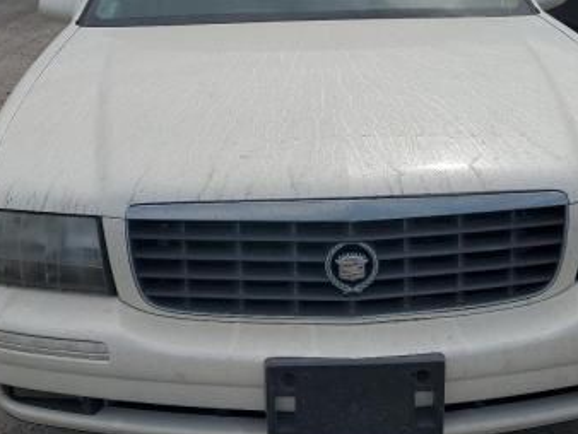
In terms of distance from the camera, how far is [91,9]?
10.9 feet

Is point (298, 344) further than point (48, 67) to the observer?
No

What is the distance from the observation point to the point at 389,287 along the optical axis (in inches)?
78.0

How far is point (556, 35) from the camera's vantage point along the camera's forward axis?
2945mm

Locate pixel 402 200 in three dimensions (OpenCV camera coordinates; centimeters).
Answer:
(24, -3, 193)

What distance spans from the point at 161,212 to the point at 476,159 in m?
0.70

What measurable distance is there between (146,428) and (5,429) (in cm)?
79

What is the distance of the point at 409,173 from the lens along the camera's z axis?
1.97 meters

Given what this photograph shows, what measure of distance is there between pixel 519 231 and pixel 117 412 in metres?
1.00

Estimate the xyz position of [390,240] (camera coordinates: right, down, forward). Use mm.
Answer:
(218, 49, 1948)

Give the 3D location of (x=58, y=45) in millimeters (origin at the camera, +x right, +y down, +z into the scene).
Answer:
(-763, -571, 3012)

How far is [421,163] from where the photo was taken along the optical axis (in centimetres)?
200

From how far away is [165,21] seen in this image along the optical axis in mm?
3132

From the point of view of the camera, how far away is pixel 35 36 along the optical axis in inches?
422

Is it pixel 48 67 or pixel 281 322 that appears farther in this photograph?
pixel 48 67

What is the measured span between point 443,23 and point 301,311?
4.71 feet

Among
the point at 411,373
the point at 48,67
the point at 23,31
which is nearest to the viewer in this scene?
the point at 411,373

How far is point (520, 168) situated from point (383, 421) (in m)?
0.63

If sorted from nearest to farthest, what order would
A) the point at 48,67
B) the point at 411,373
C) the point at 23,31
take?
the point at 411,373 → the point at 48,67 → the point at 23,31

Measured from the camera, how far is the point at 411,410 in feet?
6.41

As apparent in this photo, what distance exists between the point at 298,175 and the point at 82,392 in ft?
2.27

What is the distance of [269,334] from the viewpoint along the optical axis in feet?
6.50

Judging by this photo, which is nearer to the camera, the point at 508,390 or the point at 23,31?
the point at 508,390
